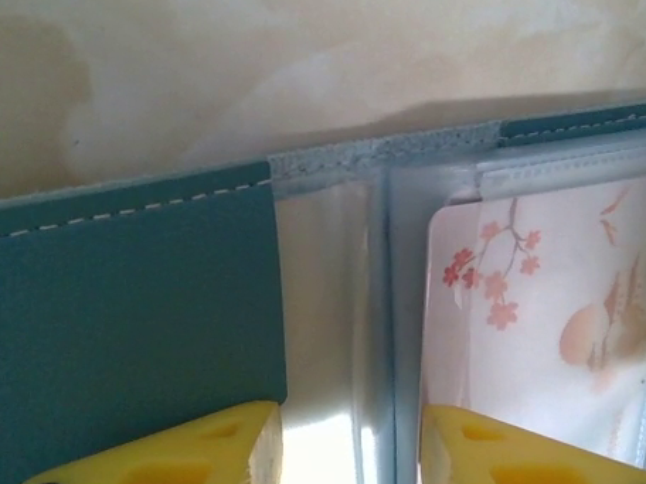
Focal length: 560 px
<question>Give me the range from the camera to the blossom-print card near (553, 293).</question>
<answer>9.9 cm</answer>
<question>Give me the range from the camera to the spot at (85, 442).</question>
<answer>8.0 cm</answer>
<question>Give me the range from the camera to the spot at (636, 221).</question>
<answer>10.5 cm</answer>
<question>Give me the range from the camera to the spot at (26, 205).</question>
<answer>7.0 cm</answer>
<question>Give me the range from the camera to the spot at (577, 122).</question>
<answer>10.0 cm</answer>
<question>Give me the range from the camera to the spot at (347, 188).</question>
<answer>8.7 cm</answer>
